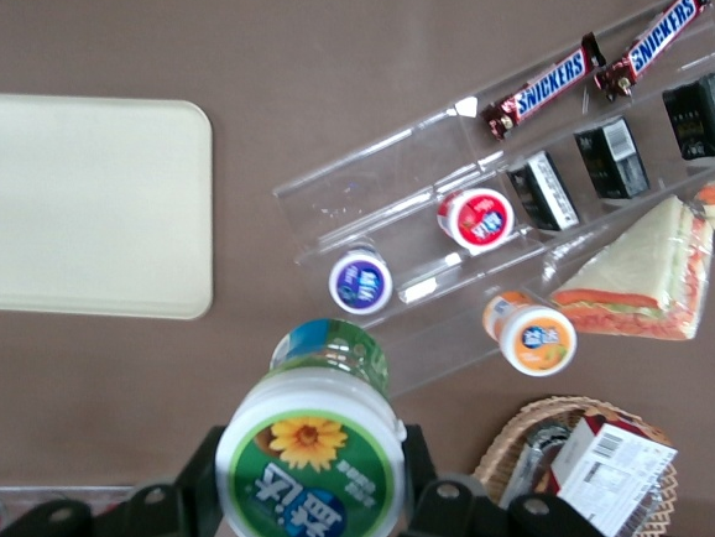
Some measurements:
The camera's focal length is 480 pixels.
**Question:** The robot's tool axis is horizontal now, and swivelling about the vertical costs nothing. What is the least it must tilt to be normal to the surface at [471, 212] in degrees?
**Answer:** 88

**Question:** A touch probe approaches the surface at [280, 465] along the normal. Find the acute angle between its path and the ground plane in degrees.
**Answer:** 88

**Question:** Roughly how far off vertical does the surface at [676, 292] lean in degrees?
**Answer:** 44

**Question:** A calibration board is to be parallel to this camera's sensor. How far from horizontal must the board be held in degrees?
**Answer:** 9

